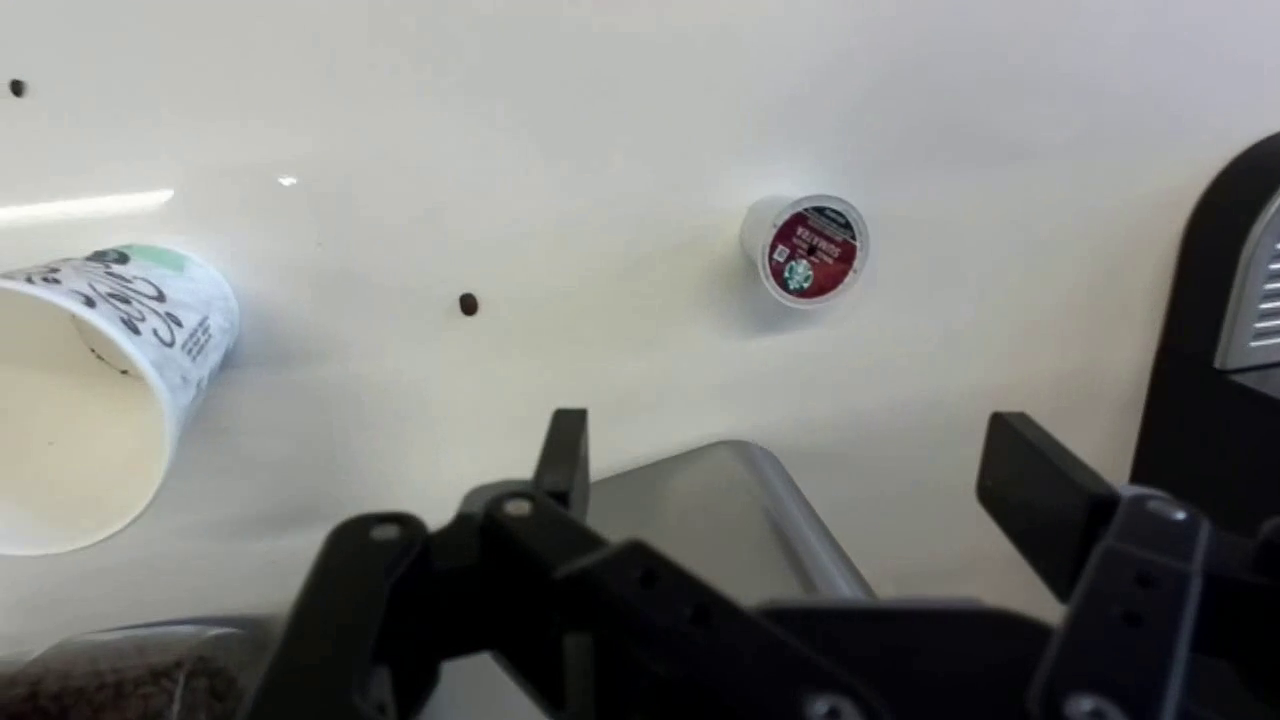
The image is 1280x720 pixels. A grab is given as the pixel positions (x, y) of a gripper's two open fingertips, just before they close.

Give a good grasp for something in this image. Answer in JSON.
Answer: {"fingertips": [[748, 302], [831, 169]]}

